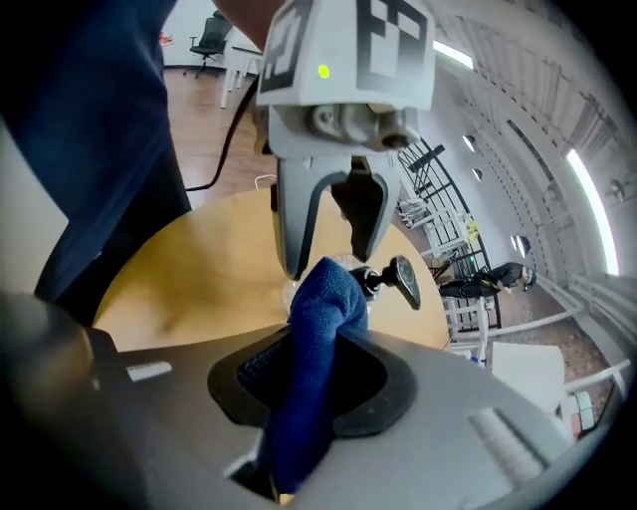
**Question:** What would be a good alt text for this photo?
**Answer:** Fisheye view of a gripper and a blue cloth at a round wooden table.

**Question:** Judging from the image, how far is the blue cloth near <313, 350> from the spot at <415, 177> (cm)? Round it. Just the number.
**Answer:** 394

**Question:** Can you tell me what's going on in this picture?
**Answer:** A gripper with black-and-white square markers on it is over a round wooden table, with a blue cloth in front of it and a person and furniture in the room behind.

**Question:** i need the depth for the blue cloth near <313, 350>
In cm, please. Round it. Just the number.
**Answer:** 7

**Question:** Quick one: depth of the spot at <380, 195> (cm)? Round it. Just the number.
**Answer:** 12

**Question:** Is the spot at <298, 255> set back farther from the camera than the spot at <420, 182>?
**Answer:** Nope.

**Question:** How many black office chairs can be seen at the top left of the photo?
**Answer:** Just one.

